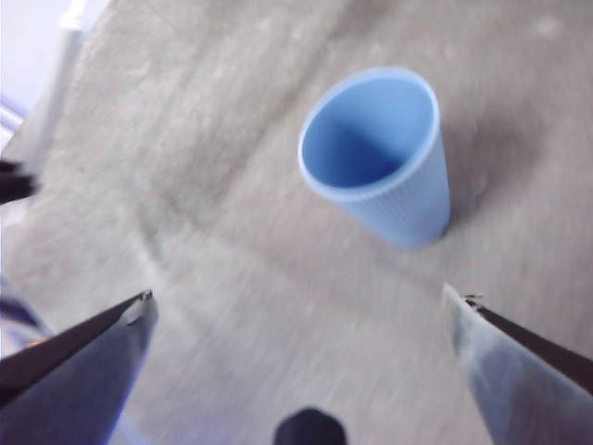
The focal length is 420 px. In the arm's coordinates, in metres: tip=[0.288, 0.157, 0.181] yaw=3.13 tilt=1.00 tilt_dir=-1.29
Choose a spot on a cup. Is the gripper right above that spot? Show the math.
Cup: at (372, 153)
Where the gripper would land: (415, 396)
Offset right in the picture ≈ 0.004 m
Offset up in the picture ≈ 0.151 m
Picture right, in the arm's axes = (cos(yaw), sin(yaw)) = (cos(3.13), sin(3.13)) = (-1.000, 0.012)
Picture up, in the arm's axes = (-sin(yaw), cos(yaw)) = (-0.012, -1.000)
Move = offset right * picture right + offset up * picture up = 0.004 * (-1.000, 0.012) + 0.151 * (-0.012, -1.000) = (-0.006, -0.151) m
Target = tip + move = (0.288, 0.157) + (-0.006, -0.151) = (0.282, 0.006) m
Distance to move = sqrt((-0.006)^2 + (-0.151)^2) = 0.151 m
Lined up (within 0.02 m)? 0.151 >= 0.02, so no
